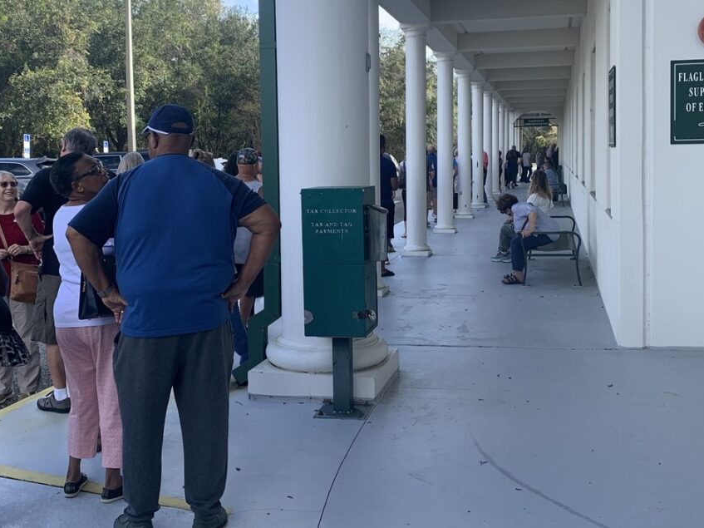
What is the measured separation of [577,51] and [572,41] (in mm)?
285

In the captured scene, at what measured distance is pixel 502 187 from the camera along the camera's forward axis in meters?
32.6

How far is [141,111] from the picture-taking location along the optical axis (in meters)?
39.7

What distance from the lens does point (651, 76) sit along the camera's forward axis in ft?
21.9

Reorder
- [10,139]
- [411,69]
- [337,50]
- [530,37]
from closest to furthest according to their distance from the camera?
[337,50]
[411,69]
[530,37]
[10,139]

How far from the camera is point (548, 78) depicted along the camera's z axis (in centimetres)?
2427

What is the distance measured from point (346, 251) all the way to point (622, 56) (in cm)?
294

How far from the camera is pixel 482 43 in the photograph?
17.6 m

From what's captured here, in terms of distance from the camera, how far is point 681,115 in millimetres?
6657

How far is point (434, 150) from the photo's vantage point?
19396 millimetres

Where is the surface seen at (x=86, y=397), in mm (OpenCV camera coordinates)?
(-1285, 642, 4344)

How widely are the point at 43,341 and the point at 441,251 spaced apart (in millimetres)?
9023

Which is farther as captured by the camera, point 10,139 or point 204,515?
point 10,139

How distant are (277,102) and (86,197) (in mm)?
2055

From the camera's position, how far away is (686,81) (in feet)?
21.7

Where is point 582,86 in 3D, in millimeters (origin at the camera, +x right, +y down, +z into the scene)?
(3883, -2986, 15118)

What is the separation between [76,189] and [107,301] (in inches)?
27.5

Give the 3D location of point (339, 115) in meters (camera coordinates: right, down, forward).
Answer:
(-0.08, -0.96, 5.81)

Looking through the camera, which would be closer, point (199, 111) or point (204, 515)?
point (204, 515)

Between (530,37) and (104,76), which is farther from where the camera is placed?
(104,76)

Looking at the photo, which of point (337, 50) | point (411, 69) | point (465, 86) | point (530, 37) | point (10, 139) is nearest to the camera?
point (337, 50)

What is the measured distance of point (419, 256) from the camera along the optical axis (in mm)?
13486

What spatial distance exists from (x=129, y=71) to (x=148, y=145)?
27.1 metres
